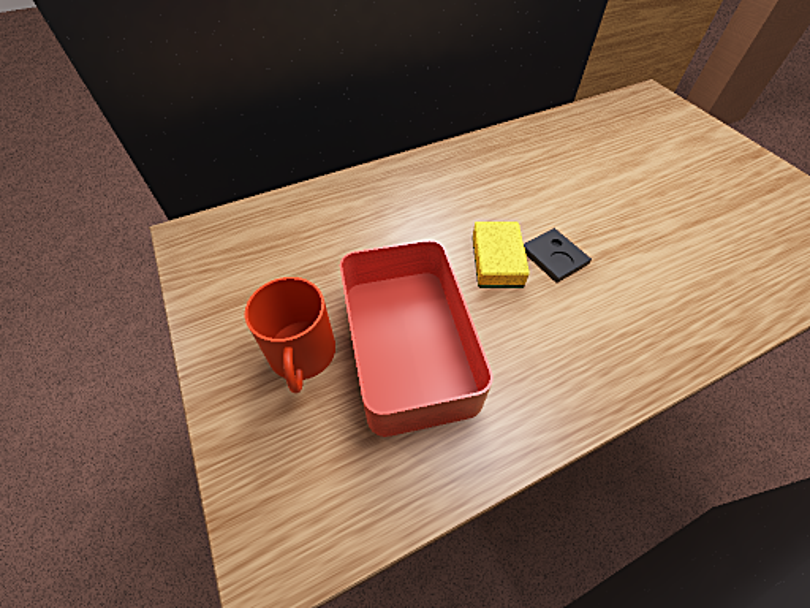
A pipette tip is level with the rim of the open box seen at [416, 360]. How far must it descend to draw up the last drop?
2.6 inches

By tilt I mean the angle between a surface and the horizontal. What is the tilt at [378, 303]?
0 deg

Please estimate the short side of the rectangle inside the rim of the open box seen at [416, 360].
5.3 inches

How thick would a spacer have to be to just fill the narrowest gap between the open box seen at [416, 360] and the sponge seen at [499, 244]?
1.9 inches

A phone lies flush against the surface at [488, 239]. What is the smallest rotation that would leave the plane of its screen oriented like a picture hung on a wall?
90 deg

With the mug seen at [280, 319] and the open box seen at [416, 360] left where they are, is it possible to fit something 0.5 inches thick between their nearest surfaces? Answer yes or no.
yes

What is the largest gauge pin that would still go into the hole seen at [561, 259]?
1.3 inches

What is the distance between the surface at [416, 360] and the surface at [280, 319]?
7.2 inches

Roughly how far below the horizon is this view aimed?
55 deg

